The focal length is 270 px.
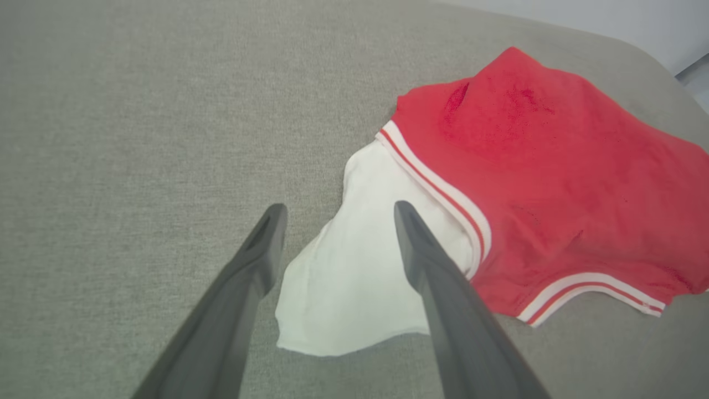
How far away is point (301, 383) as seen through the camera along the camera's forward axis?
15.2 cm

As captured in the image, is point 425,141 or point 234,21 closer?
point 425,141

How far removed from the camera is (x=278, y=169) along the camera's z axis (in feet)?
0.639

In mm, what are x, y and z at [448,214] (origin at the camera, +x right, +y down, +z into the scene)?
(63, 15, 174)

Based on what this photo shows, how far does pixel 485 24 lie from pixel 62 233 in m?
0.482

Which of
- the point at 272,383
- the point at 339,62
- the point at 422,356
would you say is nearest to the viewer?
the point at 272,383

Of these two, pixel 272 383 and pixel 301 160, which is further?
pixel 301 160

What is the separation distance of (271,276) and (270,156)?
0.421 ft

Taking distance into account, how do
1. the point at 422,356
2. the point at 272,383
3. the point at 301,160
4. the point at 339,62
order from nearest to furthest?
the point at 272,383 → the point at 422,356 → the point at 301,160 → the point at 339,62

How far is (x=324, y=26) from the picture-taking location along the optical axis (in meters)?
0.281

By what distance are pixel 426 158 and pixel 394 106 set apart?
0.241ft

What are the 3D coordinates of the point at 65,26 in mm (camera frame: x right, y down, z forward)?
(-258, -148, 225)

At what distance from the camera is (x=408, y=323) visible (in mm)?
162

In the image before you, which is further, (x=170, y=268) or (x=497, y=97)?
(x=497, y=97)

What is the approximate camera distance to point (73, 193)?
0.162m

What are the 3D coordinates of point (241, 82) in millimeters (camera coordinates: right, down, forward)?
(-92, -90, 223)

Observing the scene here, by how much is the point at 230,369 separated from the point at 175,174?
160 millimetres

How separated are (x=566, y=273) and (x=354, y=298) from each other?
168 mm

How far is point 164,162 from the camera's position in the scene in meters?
0.181

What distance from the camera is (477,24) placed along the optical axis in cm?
35.5

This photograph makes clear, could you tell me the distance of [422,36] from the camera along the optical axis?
30.7 centimetres

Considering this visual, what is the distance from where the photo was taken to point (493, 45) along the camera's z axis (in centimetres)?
33.0

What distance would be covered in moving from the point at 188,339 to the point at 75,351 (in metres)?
0.147
